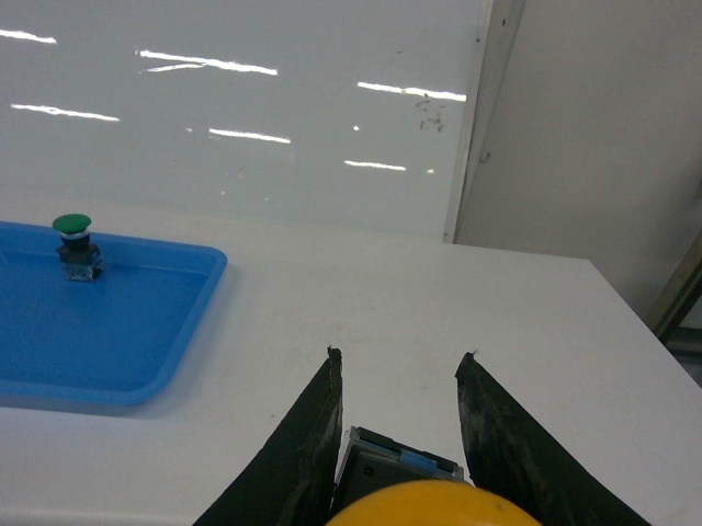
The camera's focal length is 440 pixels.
**Question:** depth from camera for point (x=124, y=264)
I need it in cm.
**Answer:** 57 centimetres

**Question:** What's the distance to point (x=647, y=446) from the camera position? I need it in cm.
**Answer:** 46 centimetres

**Question:** Determine whether point (x=20, y=418) is positioned at a distance of less than 60 centimetres from the camera. (Y/N)
**Answer:** Y

**Question:** Which is the far one, point (x=195, y=227) or point (x=87, y=299)?
**Answer:** point (x=195, y=227)

